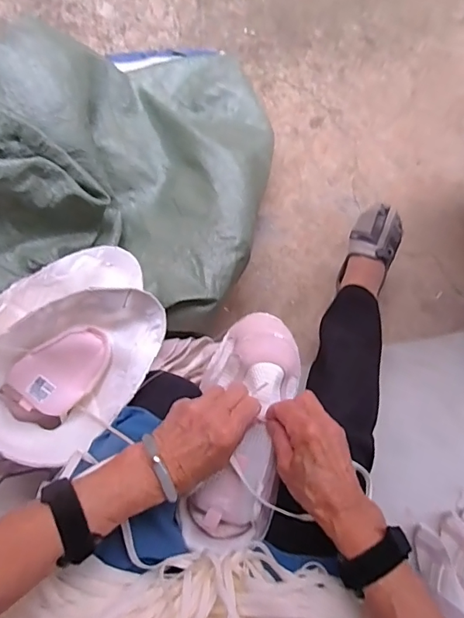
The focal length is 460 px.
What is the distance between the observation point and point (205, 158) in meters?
0.78

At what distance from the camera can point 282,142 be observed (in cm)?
102.0

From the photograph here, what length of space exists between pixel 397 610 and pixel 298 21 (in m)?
1.20

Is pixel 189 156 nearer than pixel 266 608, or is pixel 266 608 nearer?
pixel 266 608

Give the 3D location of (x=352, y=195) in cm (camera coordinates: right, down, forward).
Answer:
(25.6, -24.1, 98.1)

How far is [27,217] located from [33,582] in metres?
0.54

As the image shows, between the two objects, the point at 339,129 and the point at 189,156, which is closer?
the point at 189,156

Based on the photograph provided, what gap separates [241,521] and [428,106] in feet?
3.21

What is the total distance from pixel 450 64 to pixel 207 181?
723 millimetres

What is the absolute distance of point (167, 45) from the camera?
3.687 feet

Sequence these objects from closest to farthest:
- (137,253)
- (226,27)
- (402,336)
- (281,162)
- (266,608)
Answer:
(266,608) → (137,253) → (402,336) → (281,162) → (226,27)

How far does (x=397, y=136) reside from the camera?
101.1cm

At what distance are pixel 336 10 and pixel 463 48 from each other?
12.42 inches

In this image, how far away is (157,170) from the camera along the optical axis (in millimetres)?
846

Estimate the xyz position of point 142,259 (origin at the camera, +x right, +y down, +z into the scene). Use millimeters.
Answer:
(-149, -82, 769)

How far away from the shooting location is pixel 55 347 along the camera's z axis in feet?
1.70

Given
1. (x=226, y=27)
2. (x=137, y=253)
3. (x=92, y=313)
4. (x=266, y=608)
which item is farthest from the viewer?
(x=226, y=27)

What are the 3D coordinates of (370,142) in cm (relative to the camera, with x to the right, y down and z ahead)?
(30.1, -36.3, 100.4)

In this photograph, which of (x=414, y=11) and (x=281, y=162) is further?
(x=414, y=11)

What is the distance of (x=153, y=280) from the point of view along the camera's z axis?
2.408 feet

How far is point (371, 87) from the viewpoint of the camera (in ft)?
3.46

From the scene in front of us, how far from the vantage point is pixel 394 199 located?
0.98m

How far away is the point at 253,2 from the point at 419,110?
495 mm
